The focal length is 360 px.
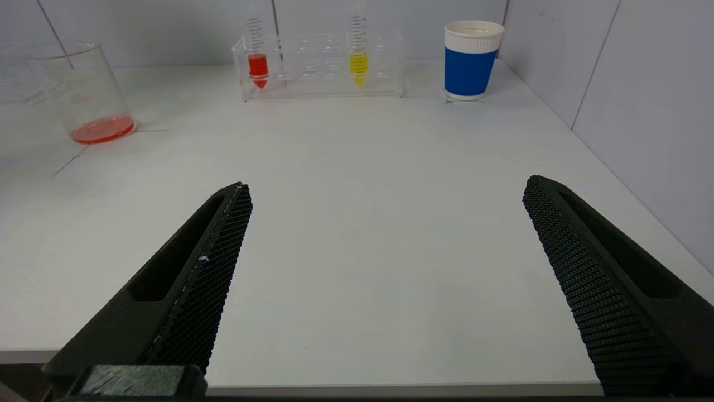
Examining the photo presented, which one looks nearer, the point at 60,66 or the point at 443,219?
the point at 443,219

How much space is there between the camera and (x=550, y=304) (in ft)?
0.82

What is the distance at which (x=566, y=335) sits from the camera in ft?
0.76

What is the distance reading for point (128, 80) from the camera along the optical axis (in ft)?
2.05

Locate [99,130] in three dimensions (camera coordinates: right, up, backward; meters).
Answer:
(-0.319, 0.092, -0.442)

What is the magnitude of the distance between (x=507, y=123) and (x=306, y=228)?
0.30 m

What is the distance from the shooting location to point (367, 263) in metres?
0.29

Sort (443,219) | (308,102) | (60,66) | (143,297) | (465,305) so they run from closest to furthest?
(143,297) → (465,305) → (443,219) → (60,66) → (308,102)

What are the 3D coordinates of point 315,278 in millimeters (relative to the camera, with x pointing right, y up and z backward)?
(-33, -55, -275)

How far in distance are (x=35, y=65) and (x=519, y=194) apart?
0.52 metres

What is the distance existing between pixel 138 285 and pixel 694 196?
37.3 cm

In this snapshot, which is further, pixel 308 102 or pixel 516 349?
pixel 308 102

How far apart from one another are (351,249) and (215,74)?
490 mm

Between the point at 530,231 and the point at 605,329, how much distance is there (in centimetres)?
24.3

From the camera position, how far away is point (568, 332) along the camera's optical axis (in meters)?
0.23

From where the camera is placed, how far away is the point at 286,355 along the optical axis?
0.747ft

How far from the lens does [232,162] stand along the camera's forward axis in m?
0.41

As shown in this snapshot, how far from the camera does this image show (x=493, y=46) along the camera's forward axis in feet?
1.52

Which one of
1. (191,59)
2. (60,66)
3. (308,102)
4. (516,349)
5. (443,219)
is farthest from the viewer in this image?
(191,59)

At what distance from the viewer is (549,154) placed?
1.321 feet

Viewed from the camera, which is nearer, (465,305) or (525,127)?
(465,305)

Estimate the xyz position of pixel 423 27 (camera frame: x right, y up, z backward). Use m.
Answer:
(0.112, 0.314, -0.638)

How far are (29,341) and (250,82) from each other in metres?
0.42
